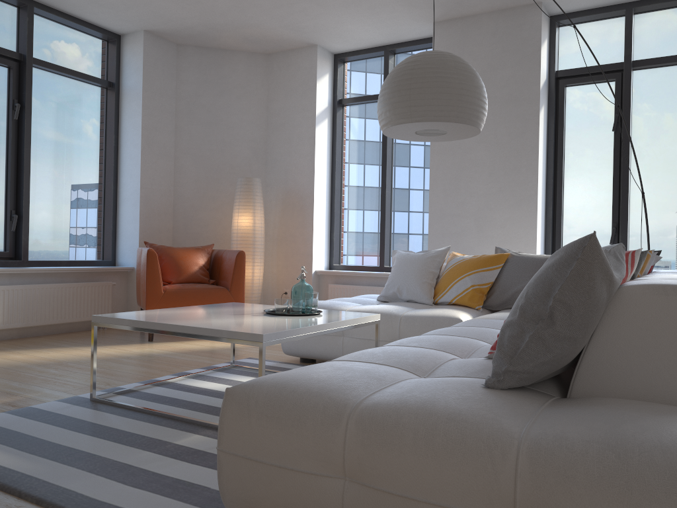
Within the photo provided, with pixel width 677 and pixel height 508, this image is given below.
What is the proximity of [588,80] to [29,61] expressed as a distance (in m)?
5.02

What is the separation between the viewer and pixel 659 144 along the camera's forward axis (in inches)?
197

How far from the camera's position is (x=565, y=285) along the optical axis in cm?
148

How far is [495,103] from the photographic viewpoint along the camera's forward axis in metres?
5.26

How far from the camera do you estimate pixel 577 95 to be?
5351 mm

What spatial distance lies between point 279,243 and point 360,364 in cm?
465

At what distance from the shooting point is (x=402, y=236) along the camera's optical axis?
20.4 feet

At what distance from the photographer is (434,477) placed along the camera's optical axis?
131 cm

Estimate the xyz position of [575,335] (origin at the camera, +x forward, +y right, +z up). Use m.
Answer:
(1.52, 0.62, -0.21)

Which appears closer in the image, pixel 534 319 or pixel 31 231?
pixel 534 319

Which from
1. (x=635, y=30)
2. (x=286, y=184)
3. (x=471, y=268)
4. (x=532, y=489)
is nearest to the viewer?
(x=532, y=489)

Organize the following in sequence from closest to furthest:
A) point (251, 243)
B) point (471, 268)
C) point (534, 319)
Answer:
1. point (534, 319)
2. point (471, 268)
3. point (251, 243)

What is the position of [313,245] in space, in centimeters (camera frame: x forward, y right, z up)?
(624, -26, 9)

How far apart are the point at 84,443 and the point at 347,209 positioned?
14.9ft

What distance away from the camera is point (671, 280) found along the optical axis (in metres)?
1.67

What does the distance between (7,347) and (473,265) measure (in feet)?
11.8

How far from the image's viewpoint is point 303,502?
148 cm

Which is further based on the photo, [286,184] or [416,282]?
[286,184]

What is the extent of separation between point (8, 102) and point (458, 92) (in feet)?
13.9

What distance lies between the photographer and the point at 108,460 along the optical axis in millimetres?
2143

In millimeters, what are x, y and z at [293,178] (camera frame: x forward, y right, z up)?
(6367, -485, 822)

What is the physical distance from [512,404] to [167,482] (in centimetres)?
119
